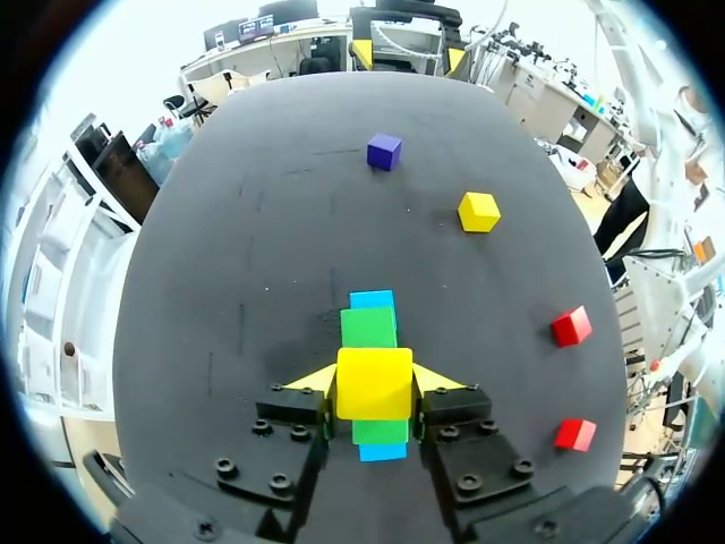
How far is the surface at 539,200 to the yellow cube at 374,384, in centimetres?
33.5 cm
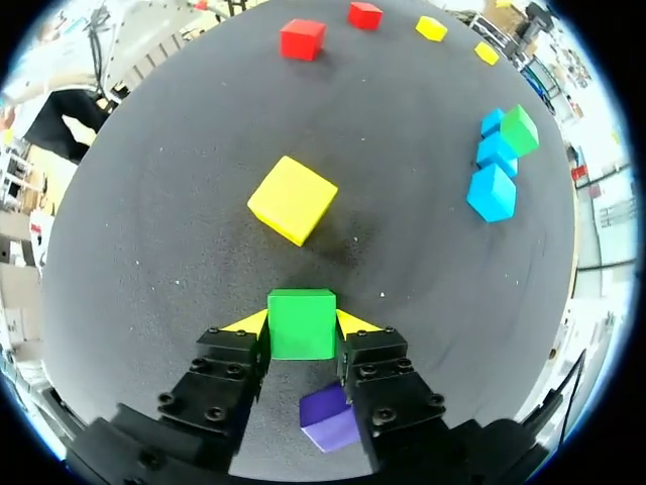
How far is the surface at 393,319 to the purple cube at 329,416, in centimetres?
6.9 cm
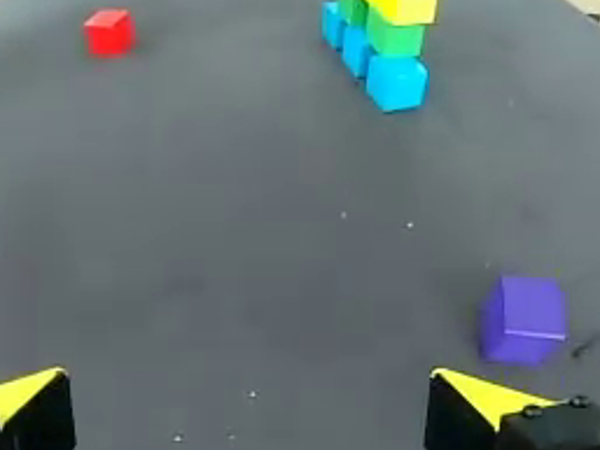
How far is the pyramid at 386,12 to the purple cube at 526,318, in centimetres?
21.1 cm
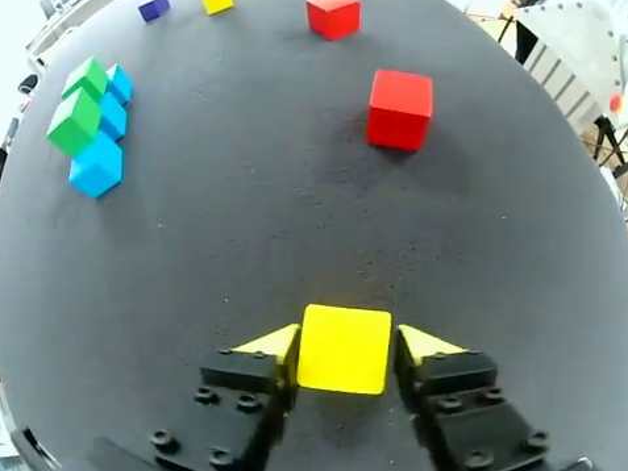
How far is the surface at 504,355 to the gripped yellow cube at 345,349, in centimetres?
8.7 cm
